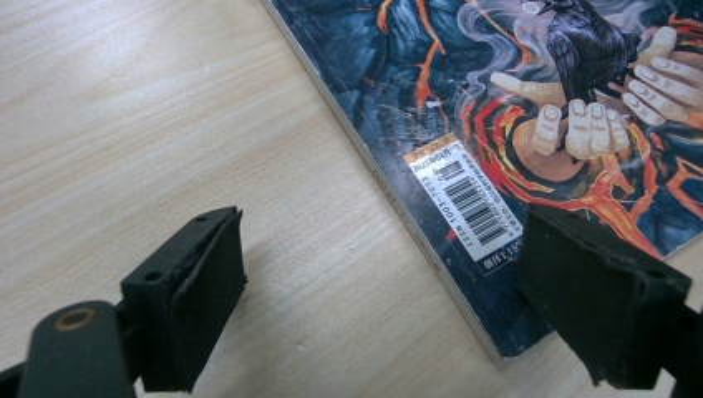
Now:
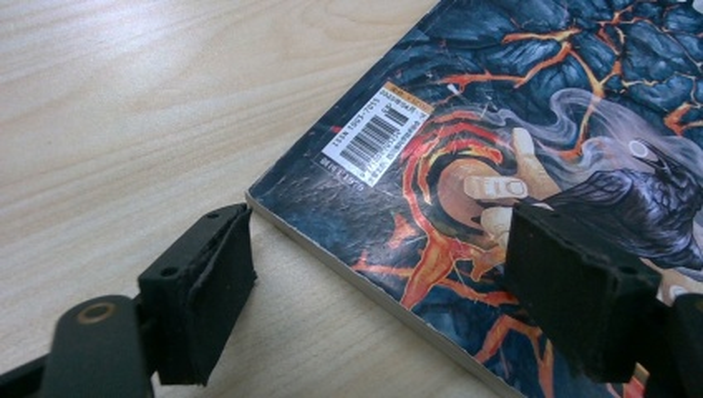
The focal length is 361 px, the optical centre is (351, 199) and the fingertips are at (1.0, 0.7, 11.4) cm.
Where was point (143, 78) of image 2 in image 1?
[97, 69]
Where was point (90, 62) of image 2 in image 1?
[47, 60]
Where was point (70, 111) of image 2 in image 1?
[30, 106]
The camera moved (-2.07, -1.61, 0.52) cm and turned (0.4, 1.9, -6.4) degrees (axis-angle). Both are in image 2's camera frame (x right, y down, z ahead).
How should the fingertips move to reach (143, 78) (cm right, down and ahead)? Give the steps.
Match in image 1: (97, 69)
Lens distortion: small
Corrected for the turn = (97, 69) rotated by (-0.4, -1.9, 6.4) degrees = (96, 40)
Disparity in x = 96 − 143 = -47 px
Pixels from centre = 96 − 351 = -255 px
Depth = (focal length × move right − pixels from centre × move ahead) / disparity = (361 × (-2.07) − (-255) × 0.52) / (-47) = (-747.27 − (-132.6)) / (-47) = -614.67 / (-47) = 13.1 cm
Right of the camera = (x − centre x) × depth / focal length = (143 − 351) × 13.1 / 361 = -7.5 cm
Down from the camera = (y − centre y) × depth / focal length = (78 − 199) × 13.1 / 361 = -4.4 cm
From the fingertips = (right, down, depth) − fingertips = (-7.5, -4.4, 13.1) − (1.0, 0.7, 11.4) = (-8.5, -5.1, 1.7) cm
Would the fingertips close on that exact spot? no
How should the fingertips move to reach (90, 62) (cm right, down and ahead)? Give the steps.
Match in image 1: (47, 60)
Lens distortion: small
Corrected for the turn = (47, 60) rotated by (-0.4, -1.9, 6.4) degrees = (45, 24)
Disparity in x = 45 − 90 = -45 px
Pixels from centre = 45 − 351 = -306 px
Depth = (focal length × move right − pixels from centre × move ahead) / disparity = (361 × (-2.07) − (-306) × 0.52) / (-45) = (-747.27 − (-159.12)) / (-45) = -588.15 / (-45) = 13.1 cm
Right of the camera = (x − centre x) × depth / focal length = (90 − 351) × 13.1 / 361 = -9.5 cm
Down from the camera = (y − centre y) × depth / focal length = (62 − 199) × 13.1 / 361 = -5.0 cm
From the fingertips = (right, down, depth) − fingertips = (-9.5, -5.0, 13.1) − (1.0, 0.7, 11.4) = (-10.5, -5.7, 1.7) cm
Would the fingertips close on that exact spot? no
